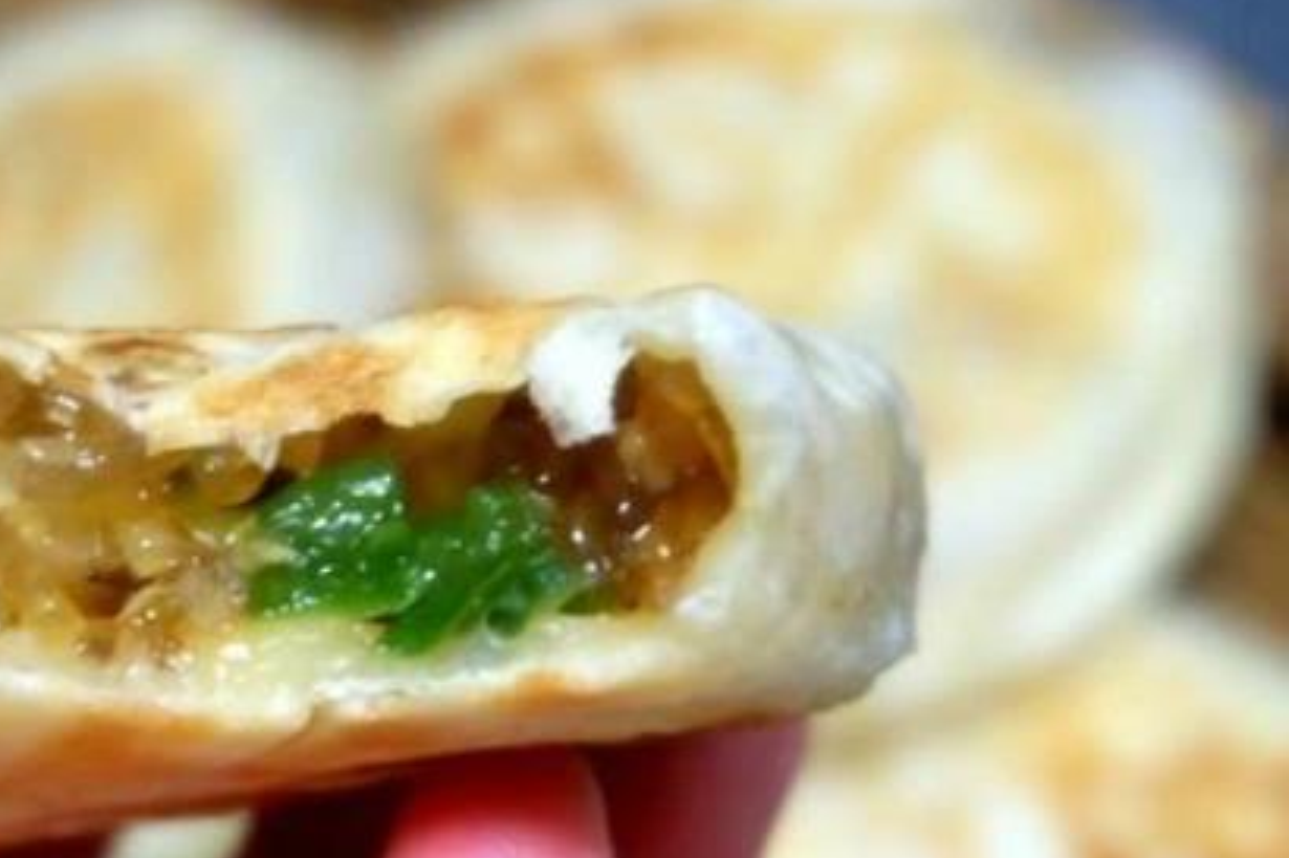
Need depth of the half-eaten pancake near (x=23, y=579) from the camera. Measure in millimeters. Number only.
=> 222
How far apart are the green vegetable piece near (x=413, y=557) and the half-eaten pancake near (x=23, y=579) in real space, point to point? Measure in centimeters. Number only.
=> 2.1
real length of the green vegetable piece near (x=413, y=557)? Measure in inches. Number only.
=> 0.7
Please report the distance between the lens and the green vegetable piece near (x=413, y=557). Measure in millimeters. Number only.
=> 218
